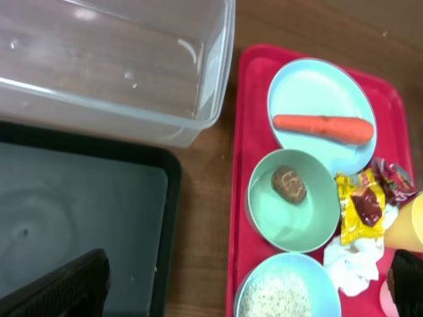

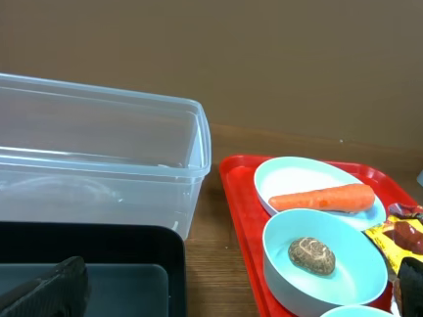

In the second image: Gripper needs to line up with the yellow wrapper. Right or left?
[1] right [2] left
1

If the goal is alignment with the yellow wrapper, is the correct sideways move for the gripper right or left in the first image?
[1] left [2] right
2

